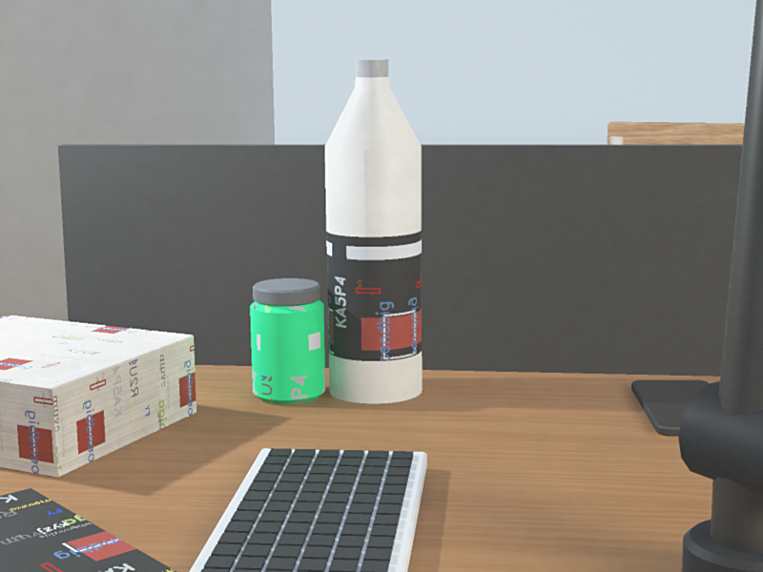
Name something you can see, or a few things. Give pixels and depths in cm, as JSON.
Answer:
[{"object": "box", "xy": [86, 390], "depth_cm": 98.8}, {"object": "bottle", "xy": [374, 245], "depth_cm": 112.8}]

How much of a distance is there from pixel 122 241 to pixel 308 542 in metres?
0.916

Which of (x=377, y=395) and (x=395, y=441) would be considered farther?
(x=377, y=395)

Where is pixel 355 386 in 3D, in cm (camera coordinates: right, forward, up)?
(-2.4, 115.7, -9.3)

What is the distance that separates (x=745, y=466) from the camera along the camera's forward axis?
706 millimetres

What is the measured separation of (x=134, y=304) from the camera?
1.648 metres

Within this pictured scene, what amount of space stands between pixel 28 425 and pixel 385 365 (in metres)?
0.332

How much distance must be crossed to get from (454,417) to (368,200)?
207 mm

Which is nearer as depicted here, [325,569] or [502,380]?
[325,569]

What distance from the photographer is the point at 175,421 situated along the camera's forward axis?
1102 millimetres

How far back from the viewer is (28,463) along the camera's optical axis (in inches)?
38.42

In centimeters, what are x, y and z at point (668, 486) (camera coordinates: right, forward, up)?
(21.3, 93.4, -14.9)

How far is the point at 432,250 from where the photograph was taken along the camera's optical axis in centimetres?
158.6

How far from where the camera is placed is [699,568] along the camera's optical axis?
28.75 inches

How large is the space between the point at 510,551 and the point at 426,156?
2.681 ft

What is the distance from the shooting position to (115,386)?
1.022m

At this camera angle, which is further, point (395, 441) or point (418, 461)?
point (395, 441)

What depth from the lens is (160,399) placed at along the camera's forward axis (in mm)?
1080
